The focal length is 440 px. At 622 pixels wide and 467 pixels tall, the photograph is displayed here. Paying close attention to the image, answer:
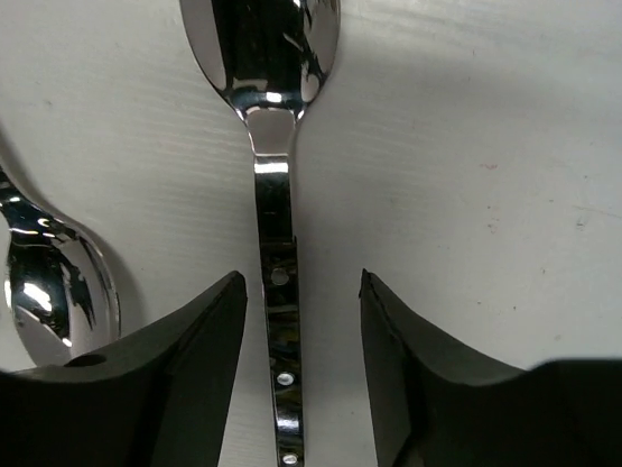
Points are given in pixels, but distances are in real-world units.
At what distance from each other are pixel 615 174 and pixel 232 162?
0.415 ft

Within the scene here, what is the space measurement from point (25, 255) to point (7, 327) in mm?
48

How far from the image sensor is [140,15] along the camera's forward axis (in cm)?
12.6

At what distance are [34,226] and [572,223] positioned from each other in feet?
0.597

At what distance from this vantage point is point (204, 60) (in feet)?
0.387

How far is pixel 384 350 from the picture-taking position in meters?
0.097

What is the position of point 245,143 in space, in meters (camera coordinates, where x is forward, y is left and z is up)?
(0.141, 0.021, 0.029)

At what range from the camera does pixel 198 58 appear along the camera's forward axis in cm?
11.9

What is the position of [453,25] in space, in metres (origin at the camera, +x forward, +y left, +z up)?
(0.125, -0.041, 0.060)

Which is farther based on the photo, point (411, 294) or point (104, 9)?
point (411, 294)

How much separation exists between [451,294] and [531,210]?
4.1cm

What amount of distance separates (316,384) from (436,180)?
96 millimetres

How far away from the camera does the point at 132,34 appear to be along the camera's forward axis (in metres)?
0.129

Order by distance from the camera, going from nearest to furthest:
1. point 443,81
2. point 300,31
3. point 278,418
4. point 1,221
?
point 300,31
point 443,81
point 1,221
point 278,418

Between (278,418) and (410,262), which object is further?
(278,418)

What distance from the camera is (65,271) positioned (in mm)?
144

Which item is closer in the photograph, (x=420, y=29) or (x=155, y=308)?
(x=420, y=29)

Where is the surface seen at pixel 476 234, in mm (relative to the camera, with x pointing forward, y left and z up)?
(152, -58, 0)

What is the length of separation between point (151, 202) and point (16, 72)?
0.055 m

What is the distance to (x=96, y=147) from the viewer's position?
5.62 inches

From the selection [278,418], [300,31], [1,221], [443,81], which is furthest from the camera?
[278,418]

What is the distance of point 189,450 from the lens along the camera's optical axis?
9.0cm

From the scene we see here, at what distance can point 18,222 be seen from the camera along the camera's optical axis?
0.479 feet
